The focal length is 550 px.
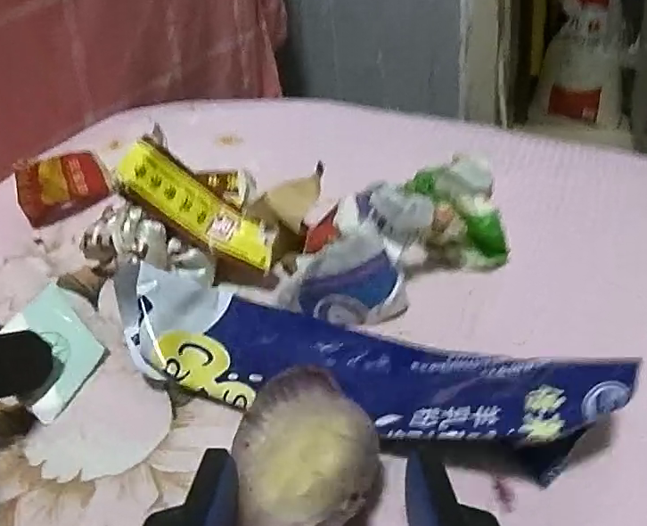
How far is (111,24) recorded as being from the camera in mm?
381

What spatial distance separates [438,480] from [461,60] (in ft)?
2.038

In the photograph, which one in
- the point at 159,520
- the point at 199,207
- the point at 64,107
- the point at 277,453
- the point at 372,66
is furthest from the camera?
the point at 372,66

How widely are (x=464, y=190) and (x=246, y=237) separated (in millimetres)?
82

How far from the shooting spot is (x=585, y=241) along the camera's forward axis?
199 millimetres

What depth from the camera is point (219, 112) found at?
321mm

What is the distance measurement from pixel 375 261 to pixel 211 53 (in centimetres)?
40.9

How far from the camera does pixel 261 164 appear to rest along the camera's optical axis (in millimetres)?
273

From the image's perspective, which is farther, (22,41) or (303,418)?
(22,41)

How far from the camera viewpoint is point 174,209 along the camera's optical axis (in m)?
0.195

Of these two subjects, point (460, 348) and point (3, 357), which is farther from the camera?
point (460, 348)

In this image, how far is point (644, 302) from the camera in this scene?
167 mm

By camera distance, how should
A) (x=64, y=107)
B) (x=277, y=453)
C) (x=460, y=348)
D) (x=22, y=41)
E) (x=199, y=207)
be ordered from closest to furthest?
(x=277, y=453), (x=460, y=348), (x=199, y=207), (x=22, y=41), (x=64, y=107)

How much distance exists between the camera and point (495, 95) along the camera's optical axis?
65.2 centimetres

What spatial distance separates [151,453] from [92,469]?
0.059 feet

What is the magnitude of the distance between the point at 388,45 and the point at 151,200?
54.1cm

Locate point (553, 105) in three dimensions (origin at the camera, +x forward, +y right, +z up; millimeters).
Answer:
(1428, 653, 464)

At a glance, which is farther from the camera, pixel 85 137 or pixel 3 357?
pixel 85 137

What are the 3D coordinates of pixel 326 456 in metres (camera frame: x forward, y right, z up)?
(0.106, 0.001, -0.039)

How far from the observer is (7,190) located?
0.292 metres

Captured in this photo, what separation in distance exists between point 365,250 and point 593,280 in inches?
3.33

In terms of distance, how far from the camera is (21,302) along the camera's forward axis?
19.8cm

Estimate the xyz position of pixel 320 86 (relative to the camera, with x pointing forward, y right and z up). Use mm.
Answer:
(717, -4, 239)
